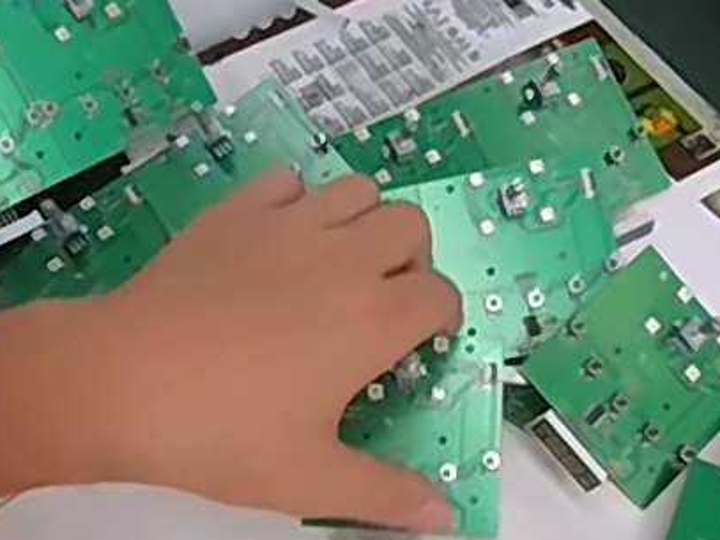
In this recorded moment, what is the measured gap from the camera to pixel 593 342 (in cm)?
39.6

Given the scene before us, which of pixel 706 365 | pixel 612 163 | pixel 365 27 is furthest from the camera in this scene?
pixel 365 27

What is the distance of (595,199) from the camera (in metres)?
0.421

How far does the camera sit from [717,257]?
447mm

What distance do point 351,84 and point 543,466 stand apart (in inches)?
8.66

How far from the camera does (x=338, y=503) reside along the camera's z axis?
333mm

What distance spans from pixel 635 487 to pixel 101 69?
0.964 feet

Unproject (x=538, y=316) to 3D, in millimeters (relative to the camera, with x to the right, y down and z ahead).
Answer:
(73, 19, 412)

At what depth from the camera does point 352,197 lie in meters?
0.367

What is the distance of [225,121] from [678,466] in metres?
0.240

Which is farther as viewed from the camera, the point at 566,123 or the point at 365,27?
the point at 365,27

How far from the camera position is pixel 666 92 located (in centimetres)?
50.4

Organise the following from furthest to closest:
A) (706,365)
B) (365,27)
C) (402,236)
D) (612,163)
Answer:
(365,27), (612,163), (706,365), (402,236)

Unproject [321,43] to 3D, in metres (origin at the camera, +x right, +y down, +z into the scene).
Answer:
(-0.019, -0.112, 0.520)

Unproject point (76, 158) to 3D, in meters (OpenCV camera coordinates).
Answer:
(-0.128, -0.049, 0.461)

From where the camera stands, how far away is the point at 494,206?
42.1 cm

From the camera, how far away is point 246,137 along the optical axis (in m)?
0.443

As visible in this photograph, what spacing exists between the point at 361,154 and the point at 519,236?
0.076 m

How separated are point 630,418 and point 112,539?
20.5cm

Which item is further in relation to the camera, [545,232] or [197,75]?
[197,75]

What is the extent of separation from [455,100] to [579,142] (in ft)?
0.196

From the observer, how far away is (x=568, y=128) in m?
0.464

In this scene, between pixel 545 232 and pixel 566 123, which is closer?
pixel 545 232
